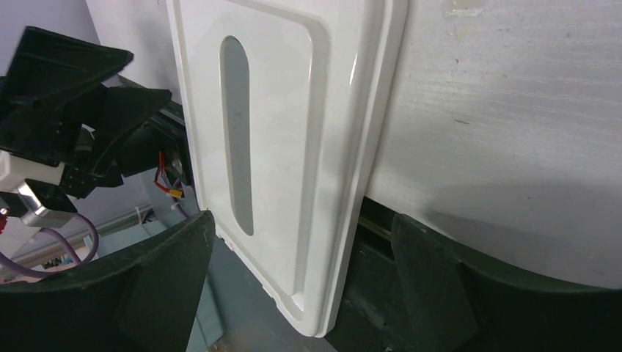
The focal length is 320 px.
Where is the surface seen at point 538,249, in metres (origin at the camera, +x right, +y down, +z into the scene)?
(0.087, 0.028, 0.119)

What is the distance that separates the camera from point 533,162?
0.360ft

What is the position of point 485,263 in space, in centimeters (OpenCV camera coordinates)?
(4.7, 2.3, 8.3)

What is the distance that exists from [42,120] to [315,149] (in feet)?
0.78

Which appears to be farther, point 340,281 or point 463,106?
point 340,281

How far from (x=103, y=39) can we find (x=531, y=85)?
667mm

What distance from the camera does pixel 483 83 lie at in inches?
4.42

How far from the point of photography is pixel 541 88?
0.10 m

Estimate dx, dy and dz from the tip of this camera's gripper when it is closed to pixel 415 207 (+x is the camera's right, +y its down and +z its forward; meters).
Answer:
(0.056, -0.003, 0.008)

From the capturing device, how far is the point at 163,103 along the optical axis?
0.35 metres

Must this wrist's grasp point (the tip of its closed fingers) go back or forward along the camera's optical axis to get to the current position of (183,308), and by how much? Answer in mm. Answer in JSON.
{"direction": "back", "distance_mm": 41}

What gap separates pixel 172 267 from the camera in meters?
0.10

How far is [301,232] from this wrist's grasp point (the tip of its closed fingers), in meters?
0.08

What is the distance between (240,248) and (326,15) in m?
0.25

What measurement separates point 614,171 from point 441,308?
0.07 metres

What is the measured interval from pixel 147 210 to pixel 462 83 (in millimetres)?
770

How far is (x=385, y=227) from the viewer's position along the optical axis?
0.18 meters

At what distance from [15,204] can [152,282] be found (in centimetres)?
28.7

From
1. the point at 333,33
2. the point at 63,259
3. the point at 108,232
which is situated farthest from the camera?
the point at 108,232

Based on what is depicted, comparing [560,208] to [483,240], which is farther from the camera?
[483,240]

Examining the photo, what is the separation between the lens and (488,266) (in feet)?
0.26

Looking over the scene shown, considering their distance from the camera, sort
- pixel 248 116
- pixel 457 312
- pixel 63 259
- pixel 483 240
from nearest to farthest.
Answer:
pixel 457 312, pixel 483 240, pixel 248 116, pixel 63 259

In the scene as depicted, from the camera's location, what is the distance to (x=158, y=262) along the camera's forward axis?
0.294 feet

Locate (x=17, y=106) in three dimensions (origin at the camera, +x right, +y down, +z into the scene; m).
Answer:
(-0.228, -0.054, 0.246)

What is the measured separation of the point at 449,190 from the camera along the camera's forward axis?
139 millimetres

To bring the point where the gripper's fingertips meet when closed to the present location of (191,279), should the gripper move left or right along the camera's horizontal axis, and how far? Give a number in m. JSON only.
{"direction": "left", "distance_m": 0.040}
